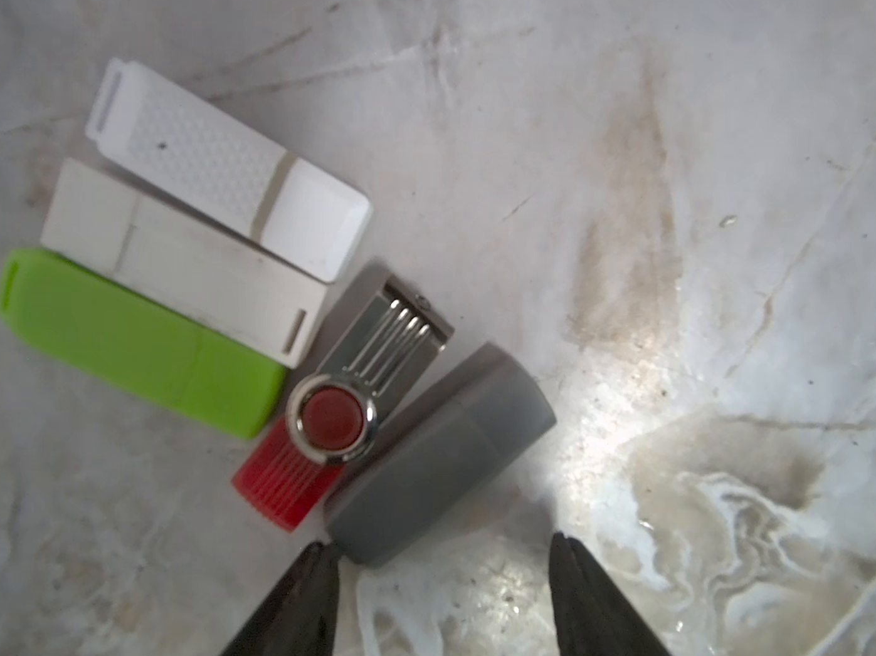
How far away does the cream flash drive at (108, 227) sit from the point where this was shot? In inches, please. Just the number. 3.0
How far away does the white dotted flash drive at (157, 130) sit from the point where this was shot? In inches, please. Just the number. 2.9
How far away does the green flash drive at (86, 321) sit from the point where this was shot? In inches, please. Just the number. 3.0
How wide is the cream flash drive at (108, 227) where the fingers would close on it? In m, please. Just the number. 0.016
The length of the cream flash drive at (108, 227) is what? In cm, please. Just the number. 5.0
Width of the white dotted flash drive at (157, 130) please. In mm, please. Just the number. 16
